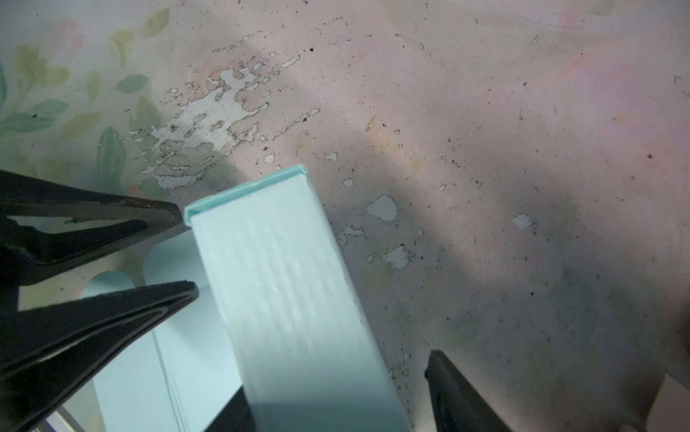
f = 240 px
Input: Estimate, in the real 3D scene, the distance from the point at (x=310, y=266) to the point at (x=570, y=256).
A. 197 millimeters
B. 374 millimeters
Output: A
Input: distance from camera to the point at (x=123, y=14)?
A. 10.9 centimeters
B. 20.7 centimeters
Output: B
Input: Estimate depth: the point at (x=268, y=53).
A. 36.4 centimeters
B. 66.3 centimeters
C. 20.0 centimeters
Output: C
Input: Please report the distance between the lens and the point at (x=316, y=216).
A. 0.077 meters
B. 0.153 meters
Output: A
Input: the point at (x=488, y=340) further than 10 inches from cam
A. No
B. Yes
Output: A
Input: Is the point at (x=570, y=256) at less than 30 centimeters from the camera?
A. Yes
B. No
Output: A
